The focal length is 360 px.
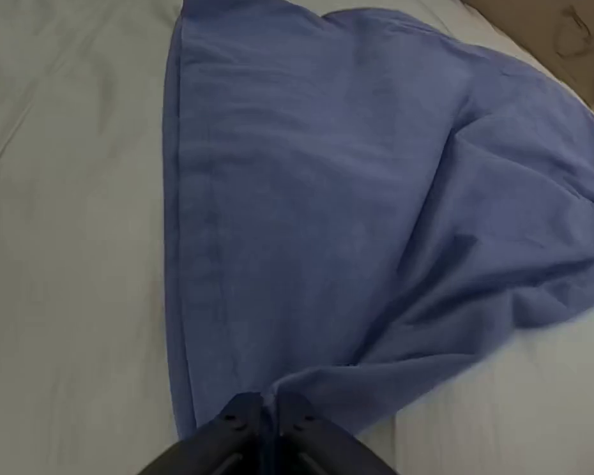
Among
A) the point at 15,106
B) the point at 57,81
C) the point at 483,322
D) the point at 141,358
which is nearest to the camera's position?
the point at 141,358

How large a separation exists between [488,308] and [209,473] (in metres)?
0.16

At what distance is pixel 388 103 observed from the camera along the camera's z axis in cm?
25.4

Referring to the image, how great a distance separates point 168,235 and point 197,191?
2.8 centimetres

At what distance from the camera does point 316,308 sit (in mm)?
155

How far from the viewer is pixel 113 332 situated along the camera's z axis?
134mm

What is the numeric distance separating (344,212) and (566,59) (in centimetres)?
84.2

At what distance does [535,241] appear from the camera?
8.68 inches

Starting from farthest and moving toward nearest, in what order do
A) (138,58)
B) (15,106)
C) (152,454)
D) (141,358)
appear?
(138,58) > (15,106) > (141,358) > (152,454)

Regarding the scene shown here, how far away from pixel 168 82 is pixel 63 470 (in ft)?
0.82

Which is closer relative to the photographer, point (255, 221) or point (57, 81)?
point (255, 221)

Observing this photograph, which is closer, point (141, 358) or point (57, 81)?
point (141, 358)

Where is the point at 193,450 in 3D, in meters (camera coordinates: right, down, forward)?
(-0.023, 0.049, 0.072)

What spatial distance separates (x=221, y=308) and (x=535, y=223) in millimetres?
228

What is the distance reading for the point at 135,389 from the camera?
0.12 m

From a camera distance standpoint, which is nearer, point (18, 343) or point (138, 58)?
point (18, 343)

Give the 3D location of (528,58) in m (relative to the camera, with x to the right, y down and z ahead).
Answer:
(0.522, -0.397, 0.645)

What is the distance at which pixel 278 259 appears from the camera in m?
0.16

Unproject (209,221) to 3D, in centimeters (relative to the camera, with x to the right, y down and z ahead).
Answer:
(-4.2, -0.8, 17.0)

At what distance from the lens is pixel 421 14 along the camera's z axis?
22.51 inches

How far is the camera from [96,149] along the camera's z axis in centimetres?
19.3

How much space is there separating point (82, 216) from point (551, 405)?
10.80 inches

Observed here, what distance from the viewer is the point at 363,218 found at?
0.19 m
